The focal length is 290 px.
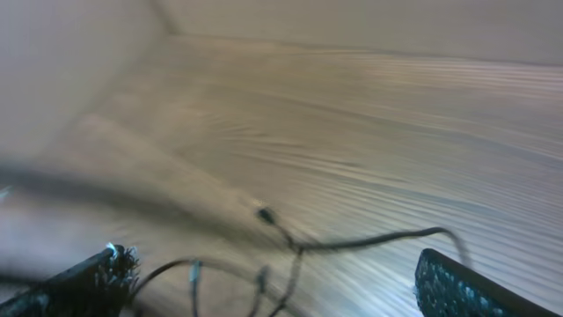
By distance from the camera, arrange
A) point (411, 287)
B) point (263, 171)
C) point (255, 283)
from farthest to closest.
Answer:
point (263, 171)
point (255, 283)
point (411, 287)

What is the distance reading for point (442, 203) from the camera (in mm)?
356

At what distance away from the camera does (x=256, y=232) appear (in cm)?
42.8

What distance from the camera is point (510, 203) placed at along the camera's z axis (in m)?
0.329

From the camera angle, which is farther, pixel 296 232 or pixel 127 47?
pixel 127 47

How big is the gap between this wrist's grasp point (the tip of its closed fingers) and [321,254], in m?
0.300

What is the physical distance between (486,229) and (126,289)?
14.66 inches

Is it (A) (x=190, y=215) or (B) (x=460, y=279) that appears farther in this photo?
(A) (x=190, y=215)

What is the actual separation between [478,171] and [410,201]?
0.094m

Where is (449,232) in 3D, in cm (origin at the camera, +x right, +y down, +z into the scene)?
(20.2, 9.0, 33.4)

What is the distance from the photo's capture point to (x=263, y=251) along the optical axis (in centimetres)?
40.6

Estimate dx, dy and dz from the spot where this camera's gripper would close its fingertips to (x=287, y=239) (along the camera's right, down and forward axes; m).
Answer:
(0.012, 0.082, 0.308)

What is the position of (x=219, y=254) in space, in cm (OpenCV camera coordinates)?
(-8.9, 14.7, 42.8)

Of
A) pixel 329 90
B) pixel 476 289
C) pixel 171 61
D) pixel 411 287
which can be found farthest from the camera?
pixel 171 61

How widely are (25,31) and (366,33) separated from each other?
84.7 cm

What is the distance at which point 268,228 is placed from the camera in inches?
16.69

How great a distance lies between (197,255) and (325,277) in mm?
204

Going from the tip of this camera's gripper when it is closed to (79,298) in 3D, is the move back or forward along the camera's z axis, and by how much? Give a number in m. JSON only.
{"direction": "back", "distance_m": 0.027}

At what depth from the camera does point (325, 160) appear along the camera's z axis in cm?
45.8

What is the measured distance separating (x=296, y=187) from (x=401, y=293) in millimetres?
202

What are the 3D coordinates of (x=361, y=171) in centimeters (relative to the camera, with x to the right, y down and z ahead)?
(12.3, 2.1, 42.3)

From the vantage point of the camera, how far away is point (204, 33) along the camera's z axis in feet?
2.960

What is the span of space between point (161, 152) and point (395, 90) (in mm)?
490

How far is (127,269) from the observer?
8.6cm

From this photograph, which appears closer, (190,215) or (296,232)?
(296,232)

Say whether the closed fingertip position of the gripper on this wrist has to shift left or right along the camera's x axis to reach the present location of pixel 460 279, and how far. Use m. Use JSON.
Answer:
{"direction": "right", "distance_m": 0.047}

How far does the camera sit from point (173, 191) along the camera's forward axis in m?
0.541
